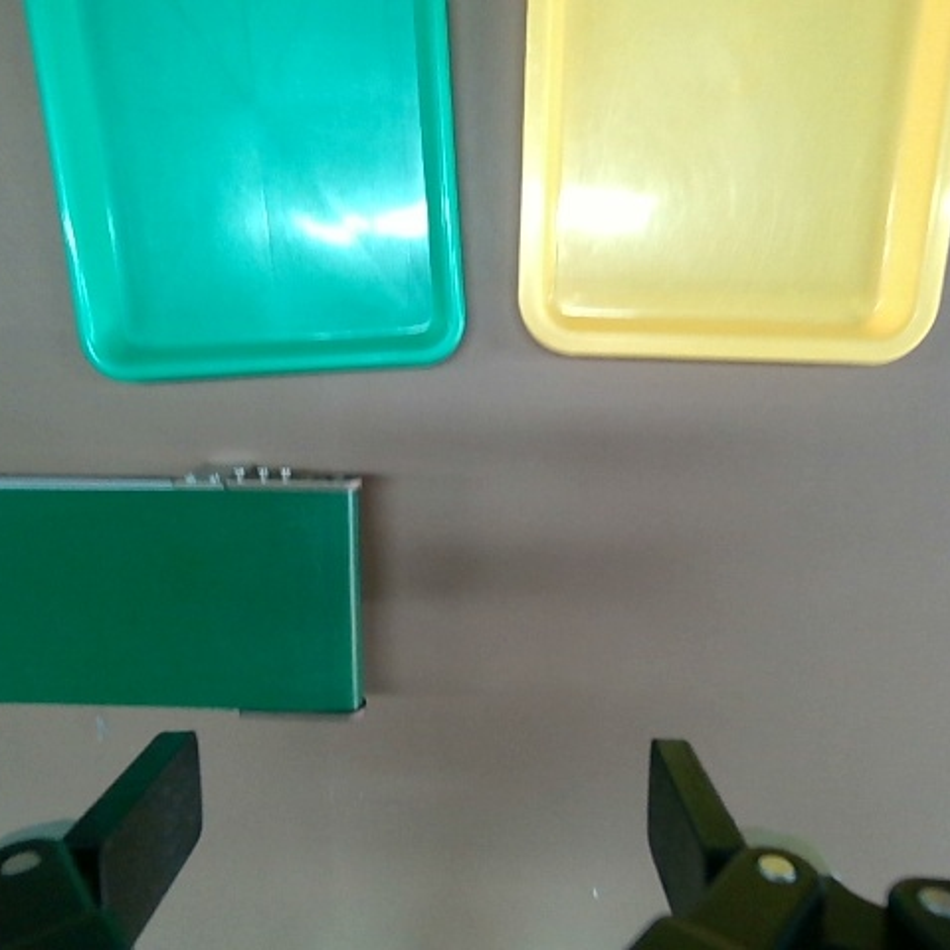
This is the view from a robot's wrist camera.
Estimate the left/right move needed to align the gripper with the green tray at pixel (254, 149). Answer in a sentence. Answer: To line the gripper up with the green tray at pixel (254, 149), it needs to move 133 mm left.
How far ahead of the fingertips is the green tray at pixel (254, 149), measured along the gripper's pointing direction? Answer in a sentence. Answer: The fingertips would come level with the green tray at pixel (254, 149) after a forward move of 359 mm.
